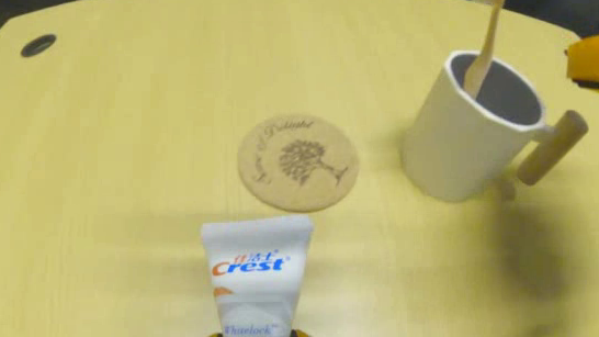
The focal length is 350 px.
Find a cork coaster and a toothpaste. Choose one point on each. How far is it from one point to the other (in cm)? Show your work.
Cork coaster: pixel (296, 156), depth ≈ 26.8 cm
Toothpaste: pixel (258, 249), depth ≈ 13.6 cm
Difference across the image ≈ 6.5 cm
Depth difference = 26.8 - 13.6 = 13.2 cm
Distance = √(difference across the image² + depth difference²) = √(6.5² + 13.2²) = 14.7 cm
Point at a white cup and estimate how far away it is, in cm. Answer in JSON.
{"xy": [467, 136], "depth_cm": 19.3}
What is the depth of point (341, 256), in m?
0.23
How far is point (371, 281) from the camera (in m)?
0.22
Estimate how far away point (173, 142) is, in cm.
28.2
